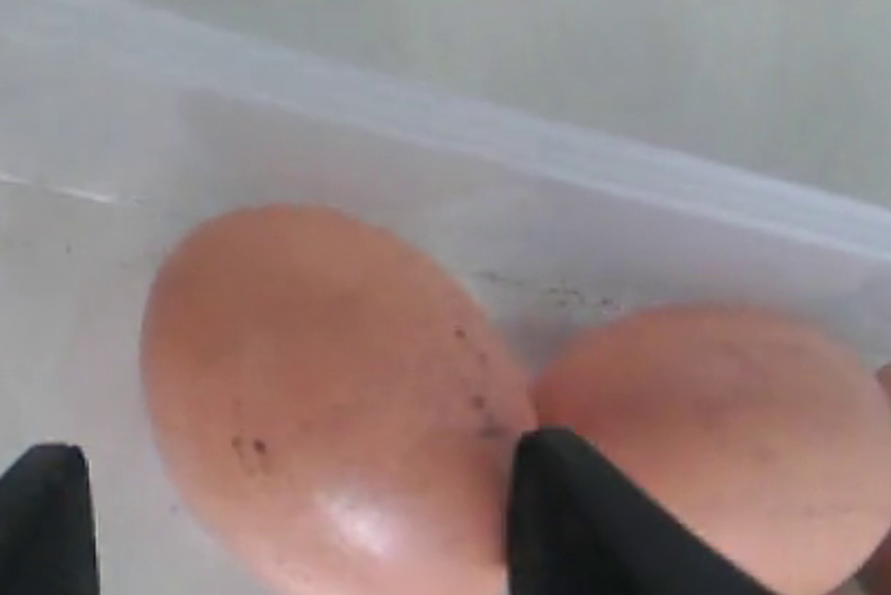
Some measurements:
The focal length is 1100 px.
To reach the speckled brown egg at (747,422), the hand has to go right.
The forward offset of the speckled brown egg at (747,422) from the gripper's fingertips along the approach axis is 19 millimeters.
